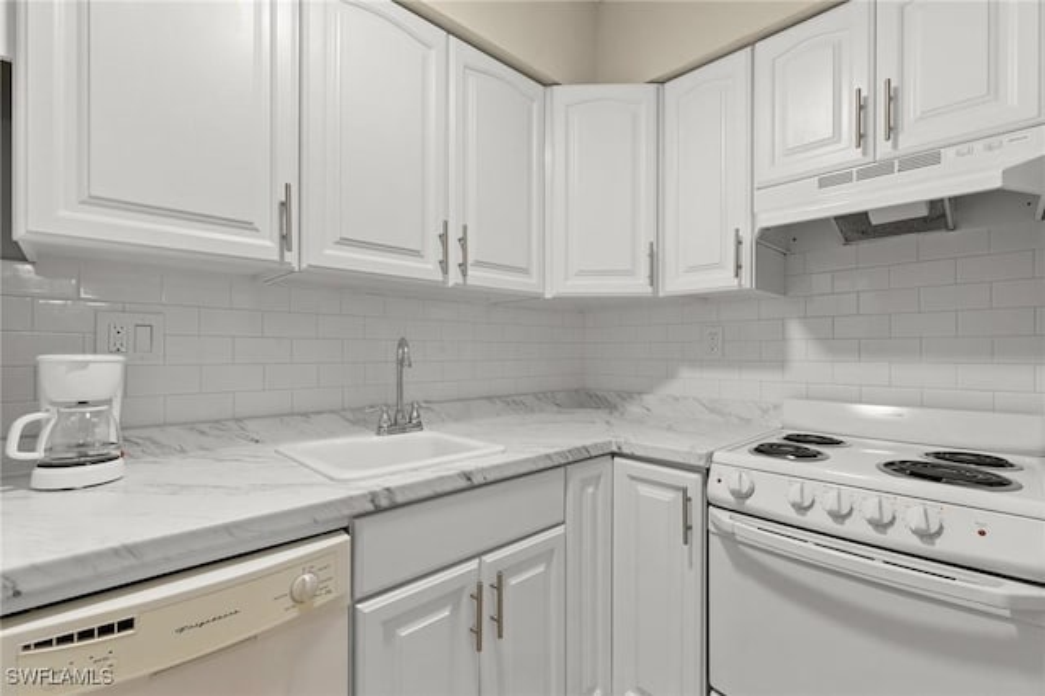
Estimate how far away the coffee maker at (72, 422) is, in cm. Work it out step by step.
Edge pixels: (64, 354), (64, 490)
Real size ≈ 28.4 cm
Size in pixels = 490 - 354 = 136 px
Focal length ≈ 500 px
Depth = focal length × real size / size in pixels = 500 × 28.4 / 136 = 104.4 cm
